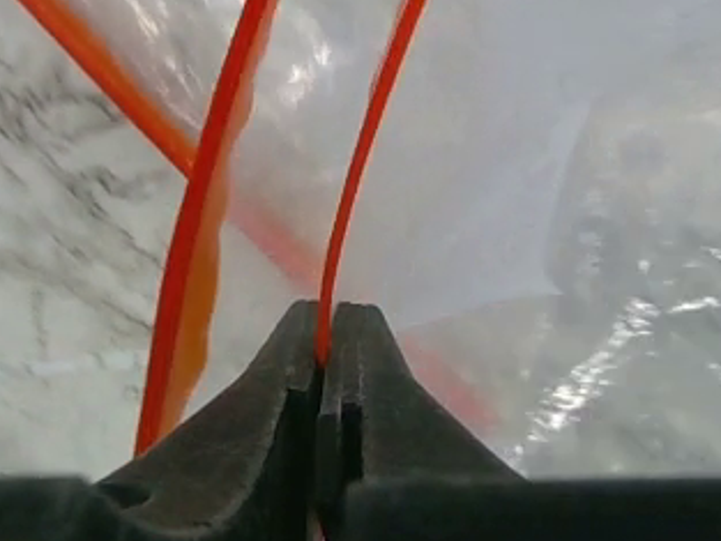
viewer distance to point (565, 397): 31.9 centimetres
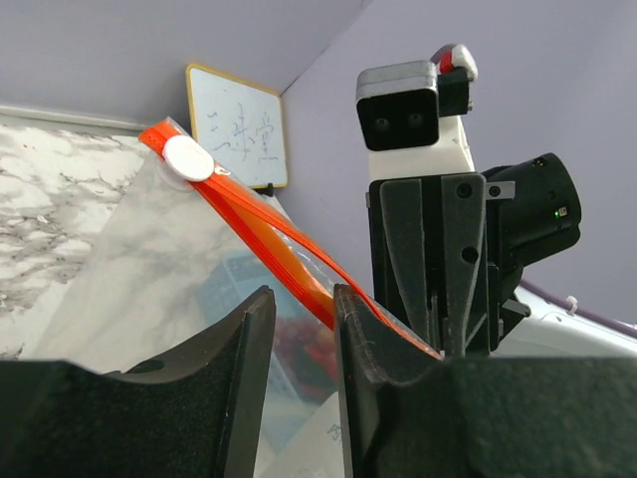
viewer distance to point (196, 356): 8.0 centimetres
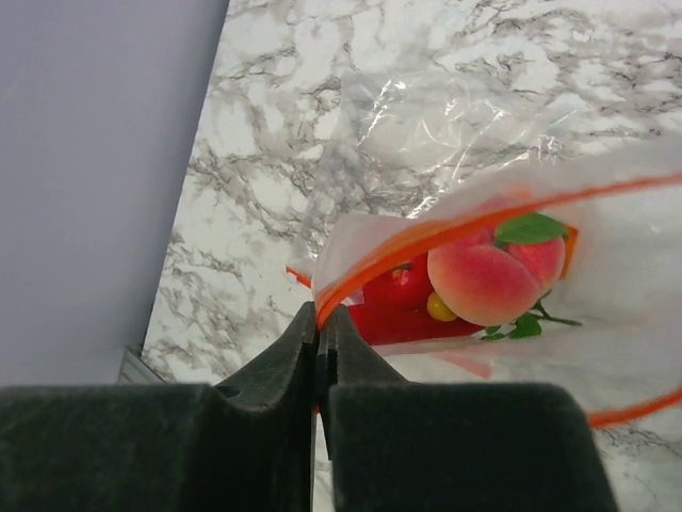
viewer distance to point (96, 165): 59.7 centimetres
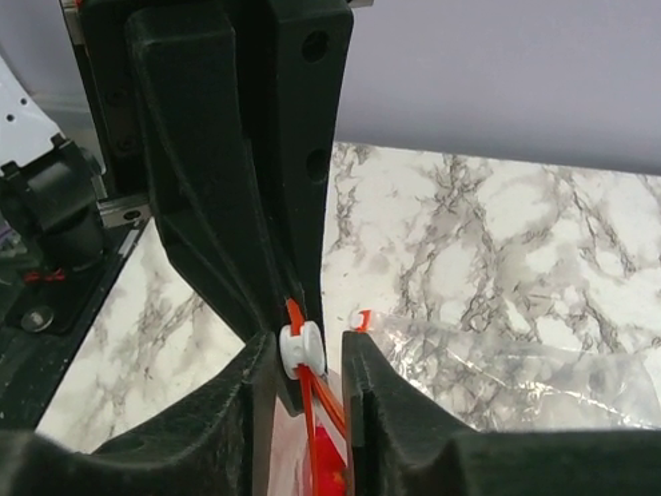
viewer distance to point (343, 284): 54.7 centimetres
